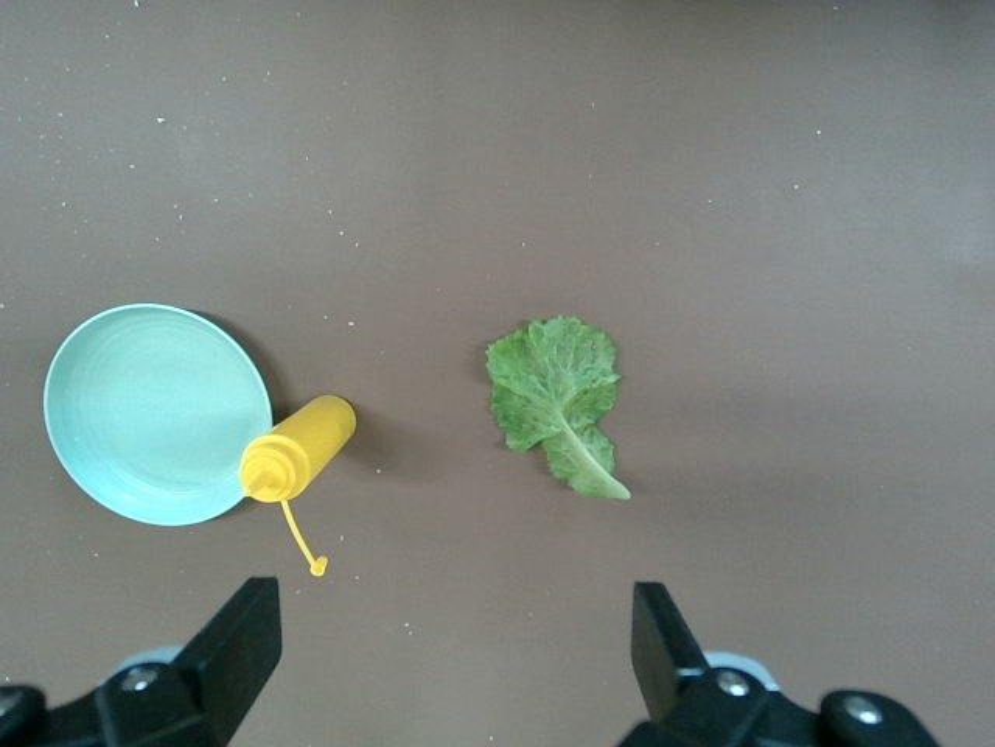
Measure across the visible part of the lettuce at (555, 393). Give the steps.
True span ≈ 14.0 cm
Edge pixels: (548, 319), (563, 478)
Span in the image = √((563 − 548)² + (478 − 319)²) = 160 px
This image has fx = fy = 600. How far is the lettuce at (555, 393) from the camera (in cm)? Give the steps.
Depth = focal length × true span ÷ span in the image = 600 × 14.0 ÷ 160 = 52.5 cm
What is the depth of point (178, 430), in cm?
54.1
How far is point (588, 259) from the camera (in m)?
0.51
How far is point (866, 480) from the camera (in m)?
0.55
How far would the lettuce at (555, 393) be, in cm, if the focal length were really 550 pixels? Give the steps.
Depth = focal length × true span ÷ span in the image = 550 × 14.0 ÷ 160 = 48.1 cm
